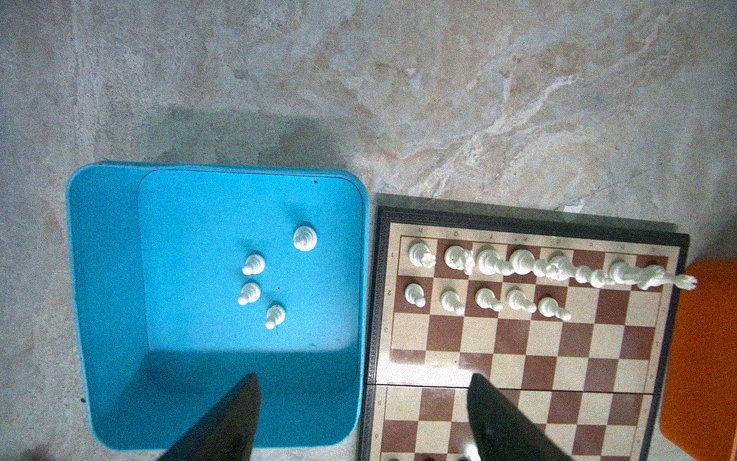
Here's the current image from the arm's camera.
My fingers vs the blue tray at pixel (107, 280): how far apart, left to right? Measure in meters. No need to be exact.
It's 0.18 meters left.
